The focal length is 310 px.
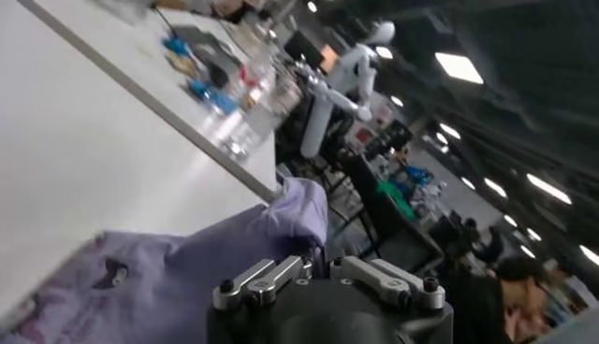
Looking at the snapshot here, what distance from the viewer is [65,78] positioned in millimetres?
423

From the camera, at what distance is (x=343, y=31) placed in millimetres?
6185

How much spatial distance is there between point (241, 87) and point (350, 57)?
5.097ft

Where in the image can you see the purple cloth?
(188, 270)

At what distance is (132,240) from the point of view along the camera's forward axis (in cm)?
30.0

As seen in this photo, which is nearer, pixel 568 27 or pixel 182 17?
pixel 182 17

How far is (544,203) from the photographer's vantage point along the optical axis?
17.439 ft

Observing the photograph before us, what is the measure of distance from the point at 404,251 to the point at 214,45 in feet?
6.987

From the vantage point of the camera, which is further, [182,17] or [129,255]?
[182,17]

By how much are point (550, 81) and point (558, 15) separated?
0.958 meters

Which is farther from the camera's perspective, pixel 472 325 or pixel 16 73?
pixel 472 325

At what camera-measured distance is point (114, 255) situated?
0.914 ft

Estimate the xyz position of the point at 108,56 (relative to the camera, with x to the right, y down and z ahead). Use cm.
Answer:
(-35.2, -22.1, 56.2)

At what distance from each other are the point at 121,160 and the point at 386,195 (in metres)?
2.393

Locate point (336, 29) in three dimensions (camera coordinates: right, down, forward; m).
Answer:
(0.735, -2.960, 6.175)

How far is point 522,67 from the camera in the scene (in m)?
4.416

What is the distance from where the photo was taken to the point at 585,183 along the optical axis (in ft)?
15.159

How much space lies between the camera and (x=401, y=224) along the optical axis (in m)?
2.317
